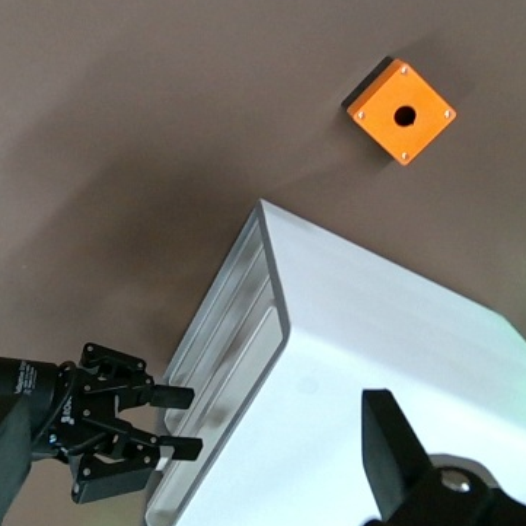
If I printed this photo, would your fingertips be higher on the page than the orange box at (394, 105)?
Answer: no
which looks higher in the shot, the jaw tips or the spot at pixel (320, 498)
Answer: the jaw tips
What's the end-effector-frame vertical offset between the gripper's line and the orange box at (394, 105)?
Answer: up 10.2 centimeters
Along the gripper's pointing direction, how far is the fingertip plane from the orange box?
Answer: 40.0 centimeters
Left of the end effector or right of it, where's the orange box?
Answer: right
